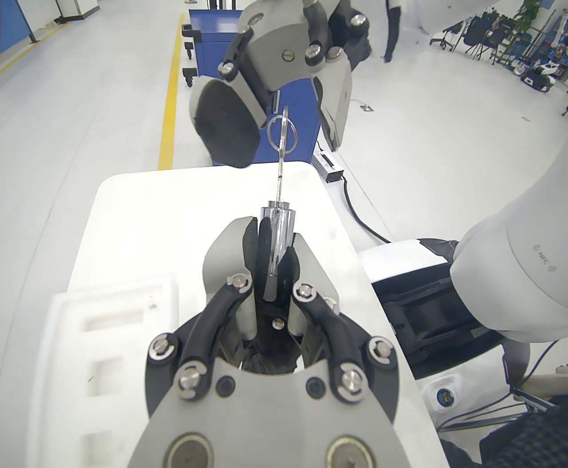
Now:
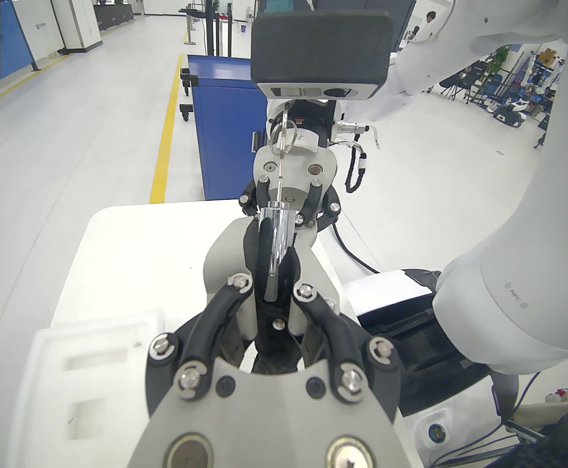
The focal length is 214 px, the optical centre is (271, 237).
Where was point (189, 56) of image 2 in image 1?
[190, 12]
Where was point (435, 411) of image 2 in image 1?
[444, 377]
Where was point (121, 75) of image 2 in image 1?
[121, 40]
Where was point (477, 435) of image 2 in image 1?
[485, 402]
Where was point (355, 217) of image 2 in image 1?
[367, 185]
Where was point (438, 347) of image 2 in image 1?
[450, 316]
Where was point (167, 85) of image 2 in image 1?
[169, 48]
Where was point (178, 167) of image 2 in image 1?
[184, 136]
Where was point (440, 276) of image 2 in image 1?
[458, 245]
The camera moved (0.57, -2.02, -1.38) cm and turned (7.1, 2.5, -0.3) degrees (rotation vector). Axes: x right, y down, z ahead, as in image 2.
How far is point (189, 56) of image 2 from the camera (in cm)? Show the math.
Same point in image 1: (190, 12)
Lens distortion: too large to triangulate
Depth ≈ 101.4 cm
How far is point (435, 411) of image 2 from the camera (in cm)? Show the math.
Same point in image 1: (444, 377)
Lens distortion: too large to triangulate
Depth ≈ 54.2 cm
